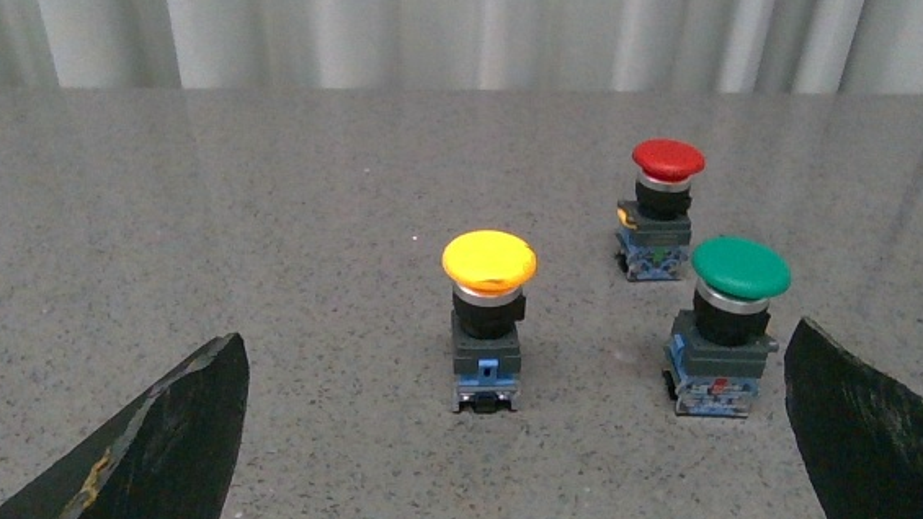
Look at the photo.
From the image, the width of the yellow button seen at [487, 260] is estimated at 0.038 m.
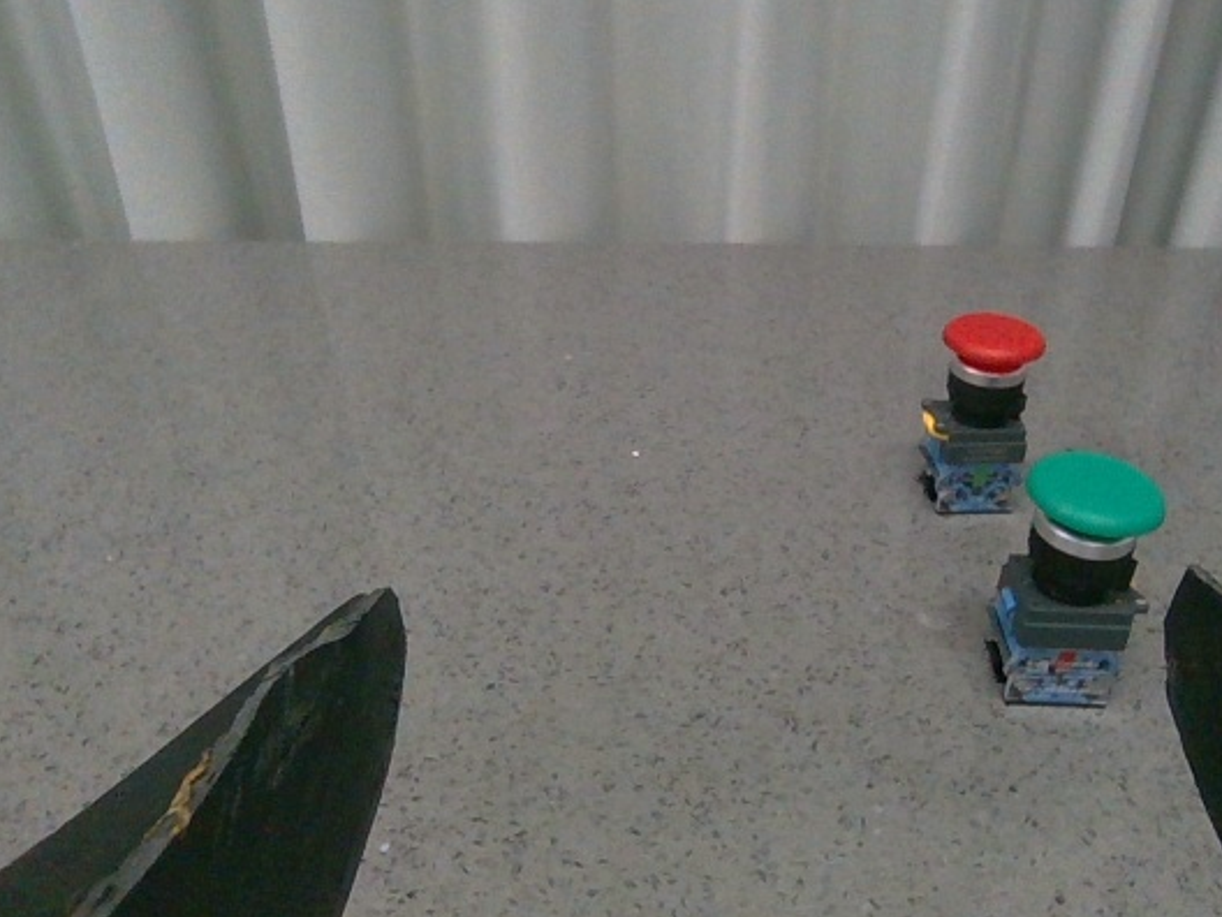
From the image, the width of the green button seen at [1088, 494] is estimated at 0.035 m.
